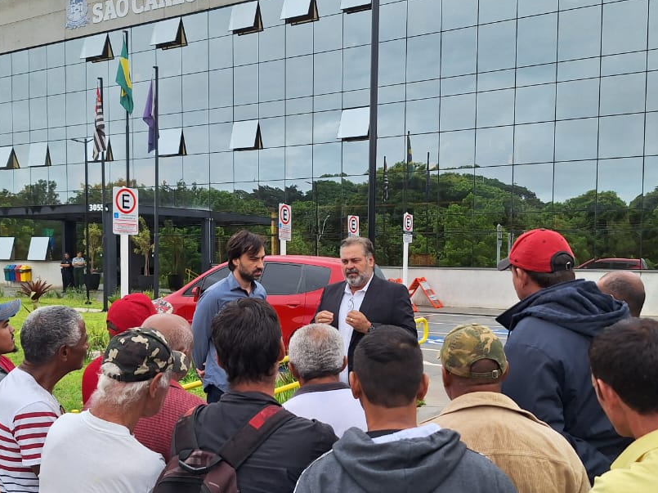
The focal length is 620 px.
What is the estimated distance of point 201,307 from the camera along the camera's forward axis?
4.89 meters

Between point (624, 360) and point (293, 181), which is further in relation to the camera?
point (293, 181)

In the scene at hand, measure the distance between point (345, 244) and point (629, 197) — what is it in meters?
21.0

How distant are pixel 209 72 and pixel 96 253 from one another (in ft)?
35.5

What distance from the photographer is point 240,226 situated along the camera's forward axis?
1280 inches

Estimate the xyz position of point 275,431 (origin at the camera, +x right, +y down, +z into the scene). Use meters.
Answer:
(-0.17, 0.59, 1.93)

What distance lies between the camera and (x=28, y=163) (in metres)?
37.1

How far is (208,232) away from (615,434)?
83.4ft

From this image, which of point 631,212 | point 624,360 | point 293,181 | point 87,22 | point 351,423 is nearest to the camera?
point 624,360

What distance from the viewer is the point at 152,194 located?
3295 centimetres

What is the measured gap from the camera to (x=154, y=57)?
3281 centimetres

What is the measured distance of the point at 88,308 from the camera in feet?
64.7

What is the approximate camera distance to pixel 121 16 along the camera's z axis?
33797 mm

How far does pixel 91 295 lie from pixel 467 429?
26.2 m

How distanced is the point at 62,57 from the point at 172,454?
38.5m

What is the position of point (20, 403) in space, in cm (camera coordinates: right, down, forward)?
(-132, 67, 257)

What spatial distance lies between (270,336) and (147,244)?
1152 inches

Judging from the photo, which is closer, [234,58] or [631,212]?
[631,212]

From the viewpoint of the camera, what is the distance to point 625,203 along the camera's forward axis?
75.0 feet

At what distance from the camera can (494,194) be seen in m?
25.1

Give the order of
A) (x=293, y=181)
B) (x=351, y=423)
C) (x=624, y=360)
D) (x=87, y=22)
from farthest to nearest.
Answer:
(x=87, y=22)
(x=293, y=181)
(x=351, y=423)
(x=624, y=360)

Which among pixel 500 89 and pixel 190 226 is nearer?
pixel 500 89

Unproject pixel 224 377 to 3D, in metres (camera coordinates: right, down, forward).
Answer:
(-0.78, 0.97, 4.53)
